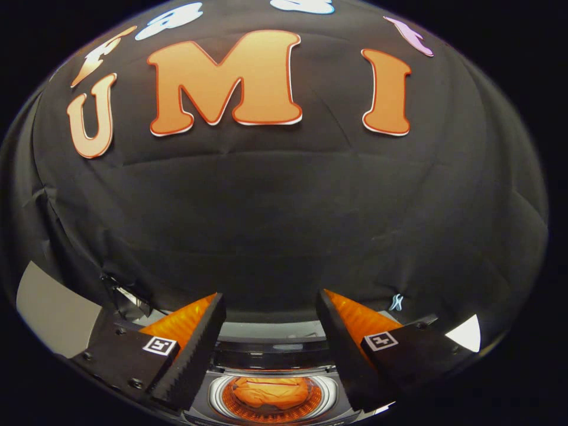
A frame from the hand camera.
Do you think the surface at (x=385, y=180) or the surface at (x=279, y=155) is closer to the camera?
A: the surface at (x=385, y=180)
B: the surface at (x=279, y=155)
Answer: B
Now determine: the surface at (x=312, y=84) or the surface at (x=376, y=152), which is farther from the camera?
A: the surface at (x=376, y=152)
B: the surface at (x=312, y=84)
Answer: A
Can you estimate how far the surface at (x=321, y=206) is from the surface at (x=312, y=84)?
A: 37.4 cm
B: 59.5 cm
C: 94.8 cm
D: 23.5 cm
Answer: A
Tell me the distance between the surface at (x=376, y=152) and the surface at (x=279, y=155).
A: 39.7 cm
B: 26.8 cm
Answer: B
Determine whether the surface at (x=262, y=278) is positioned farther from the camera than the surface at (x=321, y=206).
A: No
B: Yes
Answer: B
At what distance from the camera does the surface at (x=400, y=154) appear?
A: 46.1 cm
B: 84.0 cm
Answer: A
